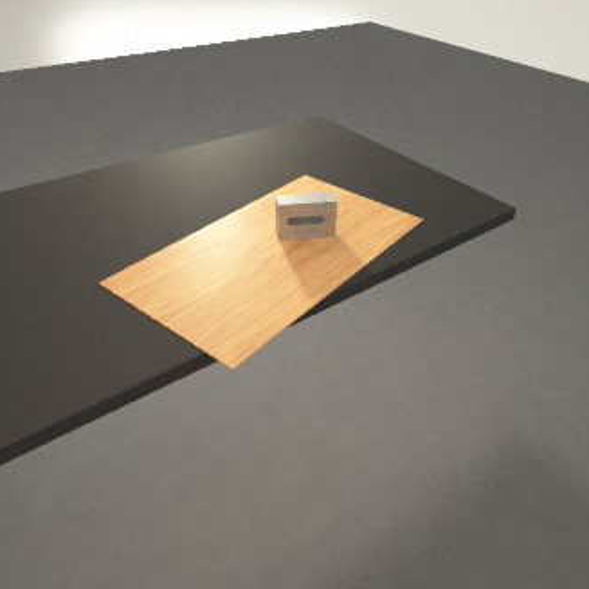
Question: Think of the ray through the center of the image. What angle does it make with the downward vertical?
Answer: Approximately 52°.

